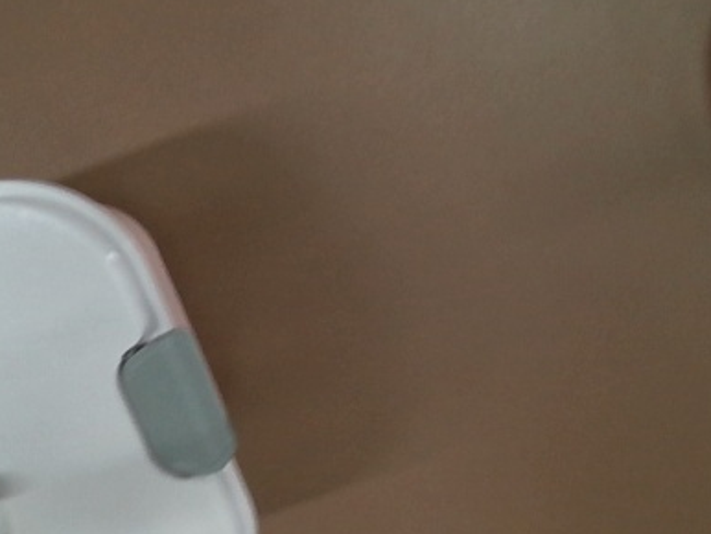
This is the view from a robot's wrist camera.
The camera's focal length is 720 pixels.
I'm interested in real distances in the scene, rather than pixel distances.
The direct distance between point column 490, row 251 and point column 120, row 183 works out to 9.3 inches.
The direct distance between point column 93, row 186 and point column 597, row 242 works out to 12.5 inches.
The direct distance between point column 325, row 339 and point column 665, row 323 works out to 8.6 inches.
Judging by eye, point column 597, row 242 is 18.3 inches from the camera.
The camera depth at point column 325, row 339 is 18.3 inches.
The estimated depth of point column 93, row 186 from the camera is 17.0 inches.
